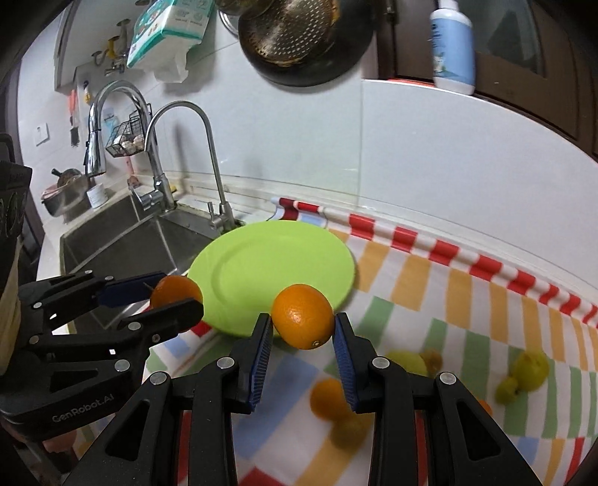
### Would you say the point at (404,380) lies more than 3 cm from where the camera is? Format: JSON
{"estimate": true}

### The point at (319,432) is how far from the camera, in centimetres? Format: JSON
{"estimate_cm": 15.0}

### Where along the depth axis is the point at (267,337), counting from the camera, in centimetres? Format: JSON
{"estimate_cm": 10.3}

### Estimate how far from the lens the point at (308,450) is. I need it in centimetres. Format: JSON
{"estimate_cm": 13.7}

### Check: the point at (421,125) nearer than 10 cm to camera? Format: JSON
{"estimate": false}

